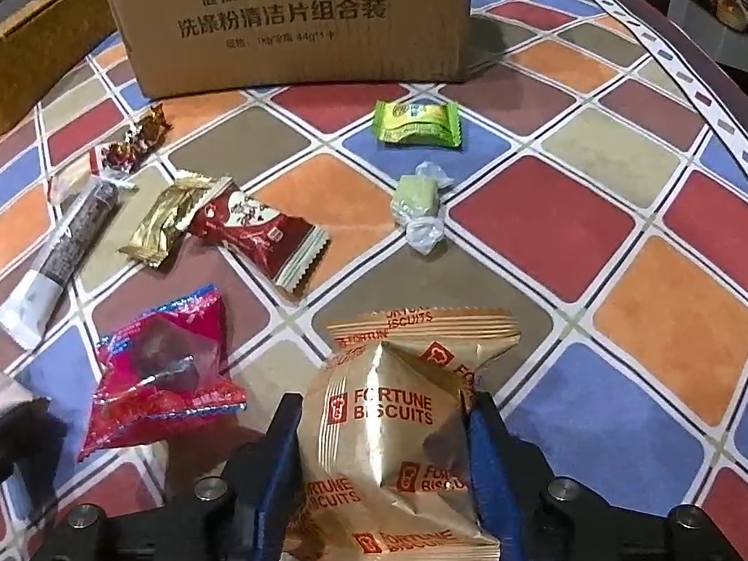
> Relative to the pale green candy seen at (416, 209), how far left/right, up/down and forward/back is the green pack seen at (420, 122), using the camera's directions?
0.5 centimetres right, 5.2 centimetres up, 3.7 centimetres forward
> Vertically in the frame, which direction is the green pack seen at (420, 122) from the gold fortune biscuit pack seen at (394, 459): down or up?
up
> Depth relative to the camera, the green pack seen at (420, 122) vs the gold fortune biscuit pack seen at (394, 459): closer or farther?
farther
